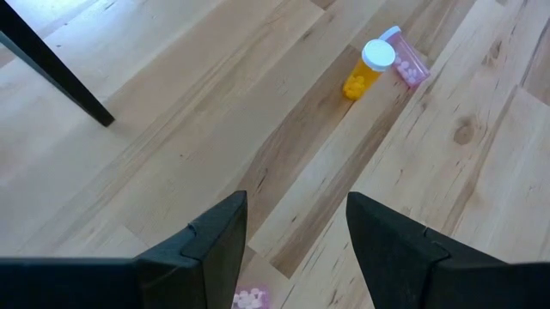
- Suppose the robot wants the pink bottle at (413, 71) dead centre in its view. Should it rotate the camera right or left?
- Right.
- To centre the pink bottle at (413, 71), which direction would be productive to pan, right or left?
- Right.
